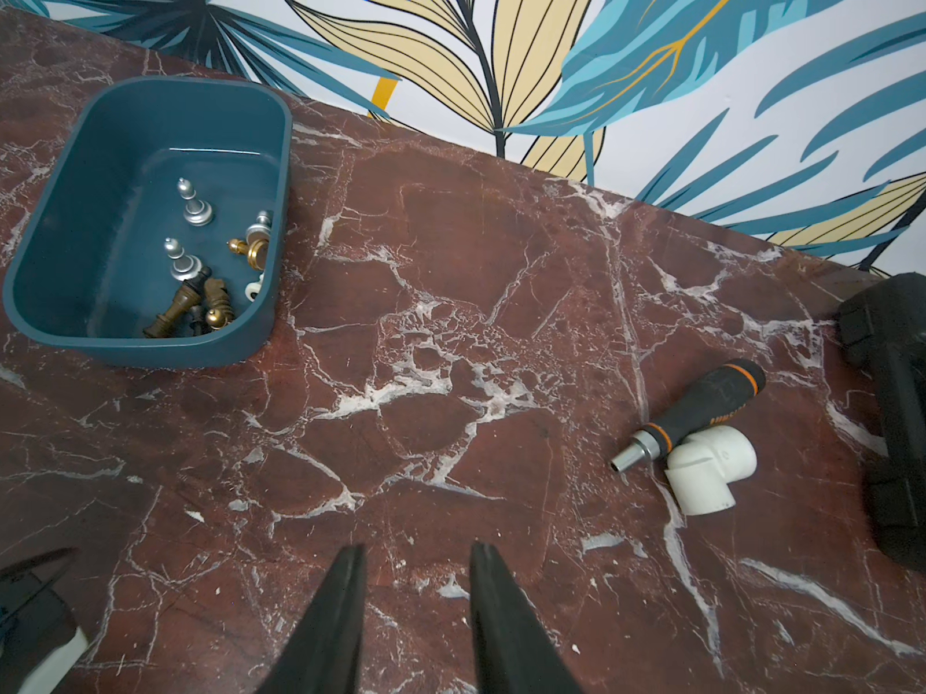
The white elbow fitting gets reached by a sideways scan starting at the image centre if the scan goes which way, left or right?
right

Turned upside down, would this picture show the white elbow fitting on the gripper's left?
yes

